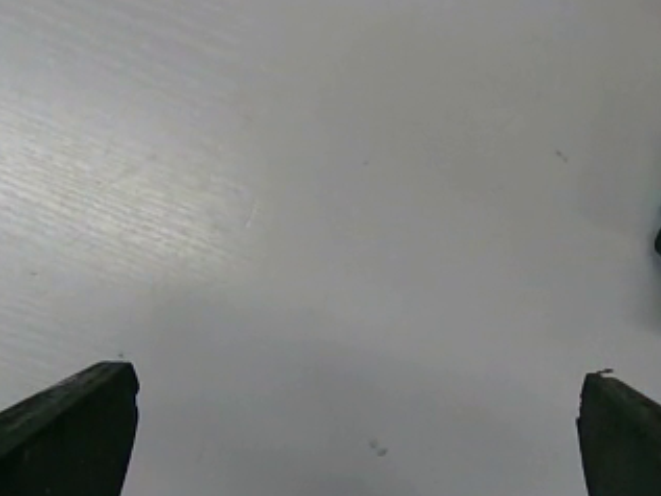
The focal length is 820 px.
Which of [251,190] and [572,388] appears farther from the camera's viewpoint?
[572,388]

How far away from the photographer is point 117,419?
143mm

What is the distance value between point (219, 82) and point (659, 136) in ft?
0.69

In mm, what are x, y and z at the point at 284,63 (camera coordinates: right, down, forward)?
(-19, -79, 359)

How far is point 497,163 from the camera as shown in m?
0.38

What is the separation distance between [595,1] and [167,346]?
254 millimetres

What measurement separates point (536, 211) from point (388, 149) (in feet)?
0.25

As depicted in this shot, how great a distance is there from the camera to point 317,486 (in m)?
0.35

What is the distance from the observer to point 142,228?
0.35 m

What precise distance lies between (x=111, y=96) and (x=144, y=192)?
41 mm

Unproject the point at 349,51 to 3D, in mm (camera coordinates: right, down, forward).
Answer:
(9, -86, 365)

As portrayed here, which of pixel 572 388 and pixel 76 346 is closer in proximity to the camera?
pixel 76 346

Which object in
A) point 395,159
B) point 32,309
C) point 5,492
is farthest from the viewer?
point 395,159

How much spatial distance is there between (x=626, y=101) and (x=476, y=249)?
0.10 meters

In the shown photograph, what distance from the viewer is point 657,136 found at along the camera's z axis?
0.39 meters

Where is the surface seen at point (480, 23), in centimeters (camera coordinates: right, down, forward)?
(6.9, -10.2, 37.7)

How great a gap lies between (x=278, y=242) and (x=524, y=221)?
4.51 inches

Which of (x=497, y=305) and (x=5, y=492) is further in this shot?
(x=497, y=305)

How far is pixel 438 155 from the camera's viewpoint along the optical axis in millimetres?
371

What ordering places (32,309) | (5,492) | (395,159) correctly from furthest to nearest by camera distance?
(395,159), (32,309), (5,492)

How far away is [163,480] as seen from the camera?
34.3cm

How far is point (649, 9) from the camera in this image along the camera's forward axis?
1.291 ft

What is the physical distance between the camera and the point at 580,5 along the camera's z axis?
387 millimetres
